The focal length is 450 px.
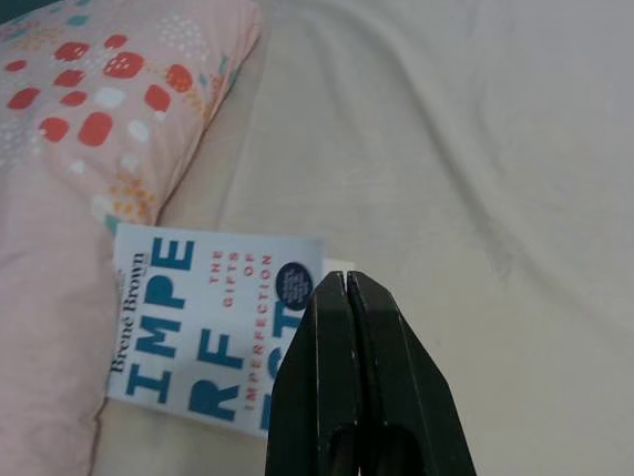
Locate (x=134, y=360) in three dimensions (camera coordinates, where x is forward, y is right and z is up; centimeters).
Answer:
(37.0, -15.3, -10.2)

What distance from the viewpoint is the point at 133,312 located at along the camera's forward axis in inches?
14.87

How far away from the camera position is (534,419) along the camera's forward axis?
31.0 centimetres

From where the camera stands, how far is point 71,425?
1.054ft

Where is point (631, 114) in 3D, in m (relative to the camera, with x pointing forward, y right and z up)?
(0.454, 0.318, 0.125)

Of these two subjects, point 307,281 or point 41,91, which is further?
point 41,91

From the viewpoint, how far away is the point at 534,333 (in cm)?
33.8

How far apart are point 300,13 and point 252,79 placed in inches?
6.08

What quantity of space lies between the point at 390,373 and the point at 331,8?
66.6 cm

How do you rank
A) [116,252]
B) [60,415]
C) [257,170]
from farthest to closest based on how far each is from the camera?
[257,170] > [116,252] > [60,415]

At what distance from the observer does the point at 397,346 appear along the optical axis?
0.078m

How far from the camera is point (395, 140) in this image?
0.471 m

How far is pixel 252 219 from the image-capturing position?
440 millimetres

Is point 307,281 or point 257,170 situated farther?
point 257,170

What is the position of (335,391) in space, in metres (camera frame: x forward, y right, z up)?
(0.070, 0.003, -0.024)

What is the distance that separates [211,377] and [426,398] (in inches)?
12.03

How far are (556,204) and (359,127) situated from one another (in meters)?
0.211

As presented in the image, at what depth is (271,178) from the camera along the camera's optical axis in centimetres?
46.9

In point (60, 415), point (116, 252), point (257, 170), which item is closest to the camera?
point (60, 415)

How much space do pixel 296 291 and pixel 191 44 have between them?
0.342 meters

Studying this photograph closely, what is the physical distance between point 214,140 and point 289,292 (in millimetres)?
259

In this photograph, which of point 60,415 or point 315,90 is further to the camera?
point 315,90

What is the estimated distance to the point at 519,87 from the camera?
1.623 ft
